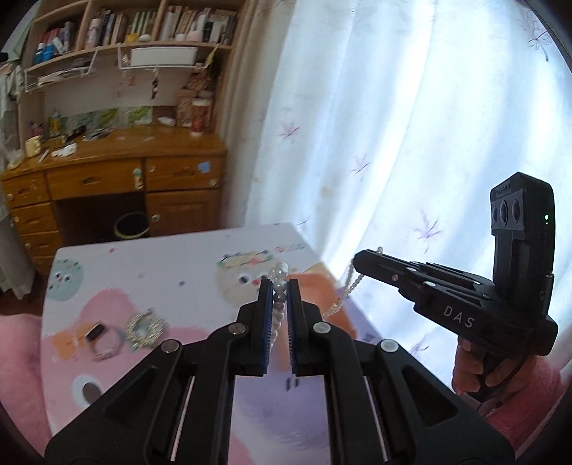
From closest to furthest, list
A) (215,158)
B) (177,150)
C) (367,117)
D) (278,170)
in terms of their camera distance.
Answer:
(367,117)
(278,170)
(177,150)
(215,158)

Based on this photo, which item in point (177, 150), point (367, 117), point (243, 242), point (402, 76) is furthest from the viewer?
point (177, 150)

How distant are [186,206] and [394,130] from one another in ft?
2.97

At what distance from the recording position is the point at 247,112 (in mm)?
715

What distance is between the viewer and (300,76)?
490mm

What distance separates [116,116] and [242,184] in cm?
107.8

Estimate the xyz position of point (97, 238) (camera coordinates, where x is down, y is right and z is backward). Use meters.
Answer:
(0.077, -0.946, -0.835)

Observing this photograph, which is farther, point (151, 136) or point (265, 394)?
point (151, 136)

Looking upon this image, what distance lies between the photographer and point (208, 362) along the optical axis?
6.4 centimetres

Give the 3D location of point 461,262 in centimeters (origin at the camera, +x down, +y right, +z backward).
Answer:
(6.2, 29.2, -25.9)

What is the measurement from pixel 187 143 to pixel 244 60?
449 mm

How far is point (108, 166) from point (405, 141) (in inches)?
39.48

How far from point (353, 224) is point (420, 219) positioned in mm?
184

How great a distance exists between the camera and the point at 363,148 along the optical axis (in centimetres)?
43.2

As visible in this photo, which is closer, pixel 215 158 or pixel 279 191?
pixel 279 191

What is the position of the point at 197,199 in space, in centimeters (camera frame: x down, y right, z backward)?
(-11.5, -38.6, -97.1)

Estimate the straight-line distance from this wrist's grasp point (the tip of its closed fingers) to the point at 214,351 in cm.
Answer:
6.8

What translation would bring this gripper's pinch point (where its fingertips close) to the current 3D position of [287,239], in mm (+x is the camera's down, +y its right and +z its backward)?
(9, 21, -479)

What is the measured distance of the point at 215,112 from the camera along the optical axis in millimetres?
1076

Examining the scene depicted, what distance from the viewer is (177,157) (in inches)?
31.89

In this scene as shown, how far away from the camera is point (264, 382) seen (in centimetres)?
29.1

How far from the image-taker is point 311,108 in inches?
20.96

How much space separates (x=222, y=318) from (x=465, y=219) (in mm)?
455

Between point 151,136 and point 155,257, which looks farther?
point 151,136

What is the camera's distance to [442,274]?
0.14 meters

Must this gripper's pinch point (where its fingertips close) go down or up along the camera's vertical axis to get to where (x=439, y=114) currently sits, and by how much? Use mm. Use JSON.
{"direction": "up", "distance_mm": 217}

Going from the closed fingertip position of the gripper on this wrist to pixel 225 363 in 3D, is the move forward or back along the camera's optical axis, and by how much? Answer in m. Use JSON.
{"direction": "back", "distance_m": 0.067}
